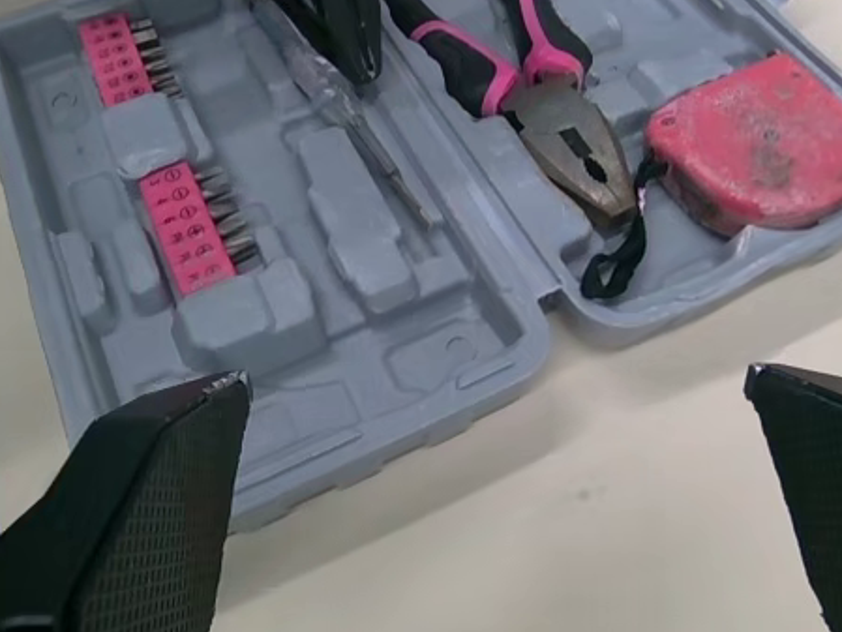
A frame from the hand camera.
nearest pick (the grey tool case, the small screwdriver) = the grey tool case
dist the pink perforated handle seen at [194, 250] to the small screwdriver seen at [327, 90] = 7 centimeters
